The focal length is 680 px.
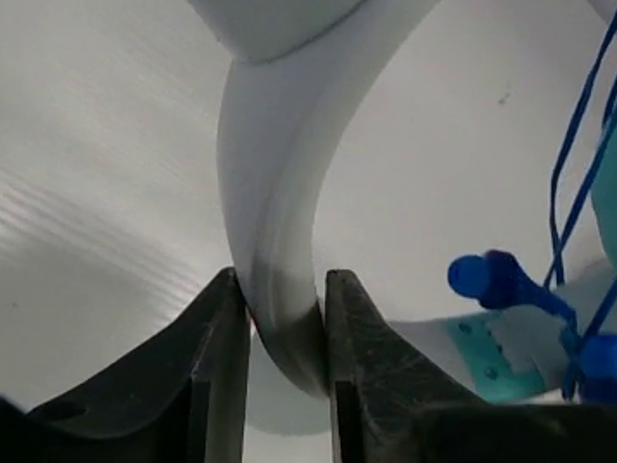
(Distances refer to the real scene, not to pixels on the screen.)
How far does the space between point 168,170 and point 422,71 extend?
0.205m

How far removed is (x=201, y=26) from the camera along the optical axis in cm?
32.5

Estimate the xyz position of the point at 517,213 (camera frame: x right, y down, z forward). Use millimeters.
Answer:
(146, -13, 471)

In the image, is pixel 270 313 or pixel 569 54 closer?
pixel 270 313

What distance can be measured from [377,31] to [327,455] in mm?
63

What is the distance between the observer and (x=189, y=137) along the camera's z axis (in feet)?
1.011

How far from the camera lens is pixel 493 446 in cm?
3.3

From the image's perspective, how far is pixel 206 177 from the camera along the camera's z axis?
1.018 feet

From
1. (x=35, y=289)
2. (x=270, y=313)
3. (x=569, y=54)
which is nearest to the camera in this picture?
(x=270, y=313)

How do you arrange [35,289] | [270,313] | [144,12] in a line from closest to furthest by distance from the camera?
[270,313], [35,289], [144,12]

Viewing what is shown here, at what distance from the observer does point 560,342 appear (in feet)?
0.596

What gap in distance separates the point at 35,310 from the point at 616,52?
585mm

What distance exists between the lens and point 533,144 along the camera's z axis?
503 mm

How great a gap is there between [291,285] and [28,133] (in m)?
0.187

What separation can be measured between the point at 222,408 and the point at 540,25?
1.796ft

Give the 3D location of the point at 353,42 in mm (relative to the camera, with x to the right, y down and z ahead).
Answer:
(6, -26, 92)

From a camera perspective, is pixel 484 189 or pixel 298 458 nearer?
pixel 298 458

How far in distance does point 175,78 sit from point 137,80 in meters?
0.020

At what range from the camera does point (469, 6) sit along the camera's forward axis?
0.485 metres

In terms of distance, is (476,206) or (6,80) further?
(476,206)

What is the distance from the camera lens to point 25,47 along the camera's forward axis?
10.49 inches

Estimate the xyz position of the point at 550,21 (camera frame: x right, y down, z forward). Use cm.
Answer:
(20.4, -17.7, 56.1)

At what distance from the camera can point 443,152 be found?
1.407ft
